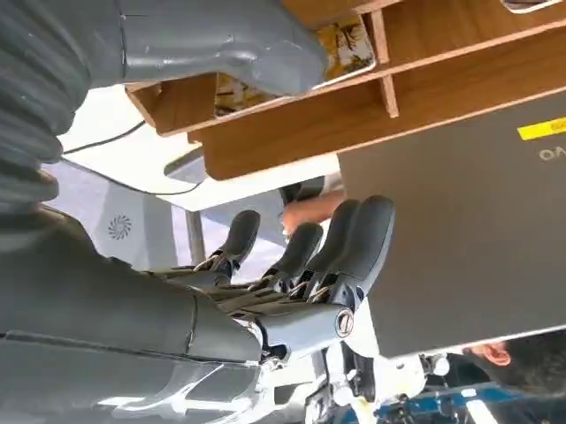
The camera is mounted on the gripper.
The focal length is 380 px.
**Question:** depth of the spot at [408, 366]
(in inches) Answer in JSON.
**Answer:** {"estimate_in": 73.8}

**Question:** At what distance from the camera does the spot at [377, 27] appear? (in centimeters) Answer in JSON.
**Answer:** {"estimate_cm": 13.3}

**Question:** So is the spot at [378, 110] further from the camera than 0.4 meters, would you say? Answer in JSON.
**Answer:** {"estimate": false}

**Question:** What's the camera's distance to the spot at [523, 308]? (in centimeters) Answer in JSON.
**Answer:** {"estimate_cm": 22.0}

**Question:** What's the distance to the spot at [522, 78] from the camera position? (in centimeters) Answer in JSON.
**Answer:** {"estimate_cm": 15.4}

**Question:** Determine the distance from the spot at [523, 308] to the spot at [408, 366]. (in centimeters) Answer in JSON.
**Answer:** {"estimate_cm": 187.1}

